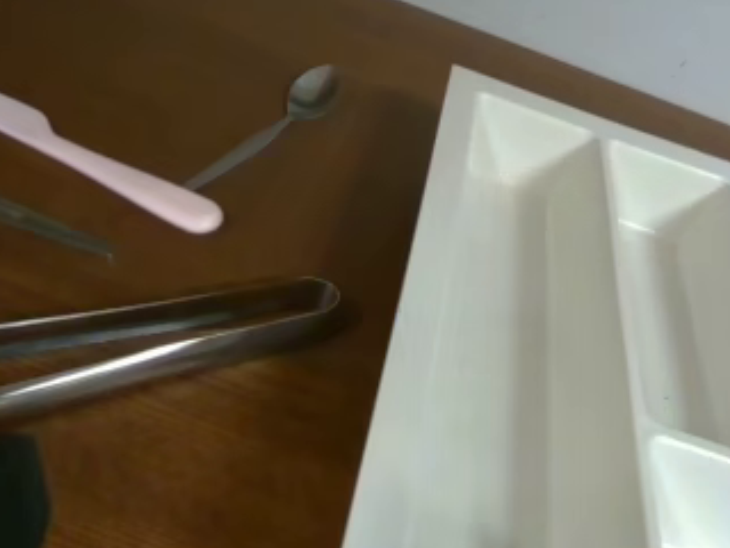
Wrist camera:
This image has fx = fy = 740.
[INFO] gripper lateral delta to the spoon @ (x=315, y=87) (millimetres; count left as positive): 54
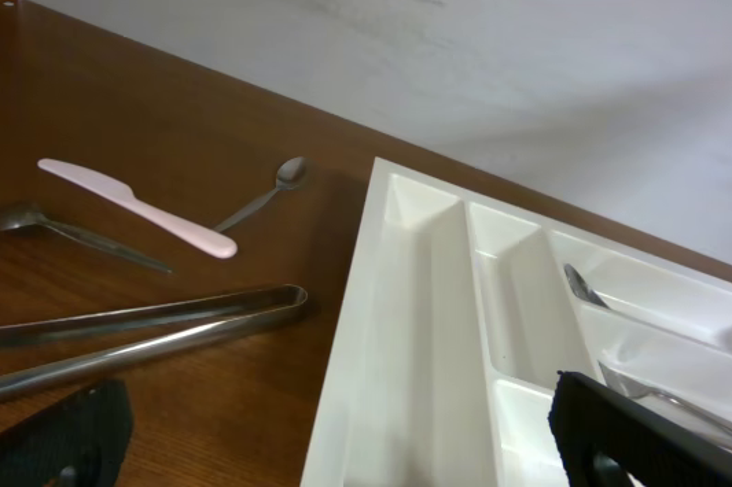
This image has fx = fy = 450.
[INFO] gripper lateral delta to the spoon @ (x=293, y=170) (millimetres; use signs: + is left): 54
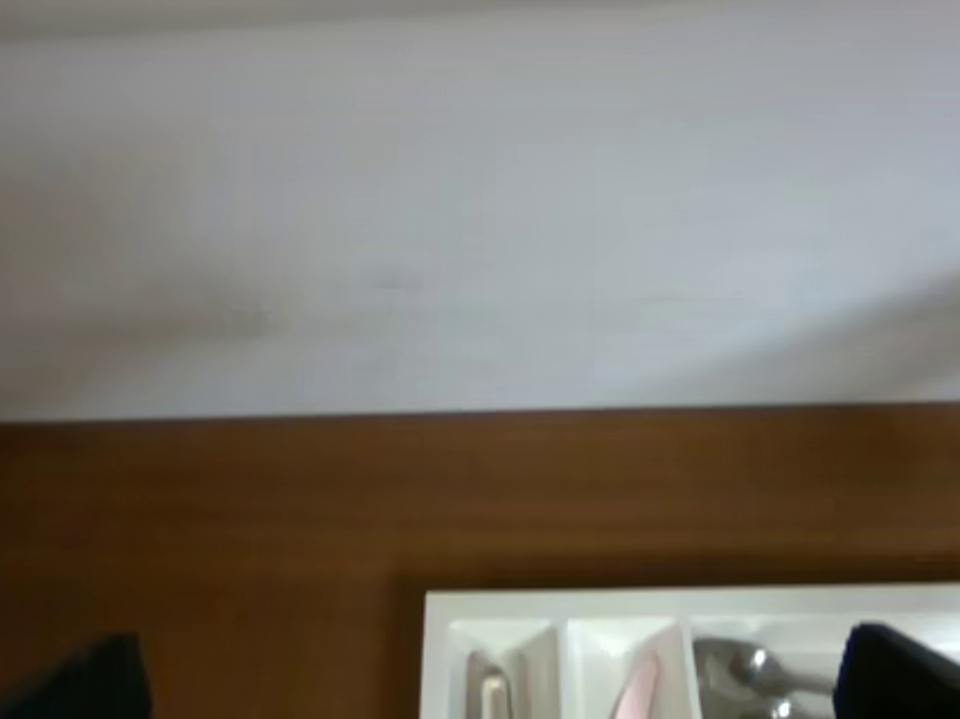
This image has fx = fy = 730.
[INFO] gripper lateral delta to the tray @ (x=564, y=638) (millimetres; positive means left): -45
